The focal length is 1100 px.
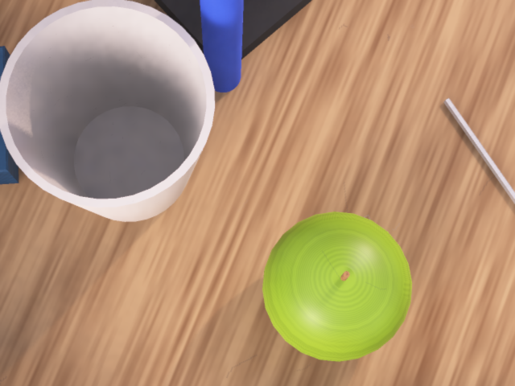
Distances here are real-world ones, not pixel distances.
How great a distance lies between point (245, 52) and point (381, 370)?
153 millimetres

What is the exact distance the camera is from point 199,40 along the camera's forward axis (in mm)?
490

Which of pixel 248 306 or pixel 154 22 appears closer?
pixel 154 22

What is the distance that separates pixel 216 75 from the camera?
1.558 feet

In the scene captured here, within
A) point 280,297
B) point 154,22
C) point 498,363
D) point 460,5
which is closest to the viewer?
point 154,22

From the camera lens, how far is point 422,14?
507 millimetres

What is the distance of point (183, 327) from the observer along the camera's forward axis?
1.561 feet

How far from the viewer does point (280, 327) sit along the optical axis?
44.2 centimetres

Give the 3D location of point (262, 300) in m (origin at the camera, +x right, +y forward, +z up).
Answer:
(0.002, 0.479, -0.047)

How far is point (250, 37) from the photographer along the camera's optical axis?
19.31 inches

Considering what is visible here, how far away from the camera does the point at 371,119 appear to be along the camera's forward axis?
497 millimetres

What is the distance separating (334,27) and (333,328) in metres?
0.15

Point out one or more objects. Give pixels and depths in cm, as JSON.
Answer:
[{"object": "cup", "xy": [108, 107], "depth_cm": 48.7}]

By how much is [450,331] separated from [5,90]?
0.22 meters

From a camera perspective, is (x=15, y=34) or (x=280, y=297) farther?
(x=15, y=34)

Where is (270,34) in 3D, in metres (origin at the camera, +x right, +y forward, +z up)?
(0.006, 0.503, 0.072)

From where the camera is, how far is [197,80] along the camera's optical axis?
41.2 centimetres

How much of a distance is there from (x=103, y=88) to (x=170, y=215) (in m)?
0.06
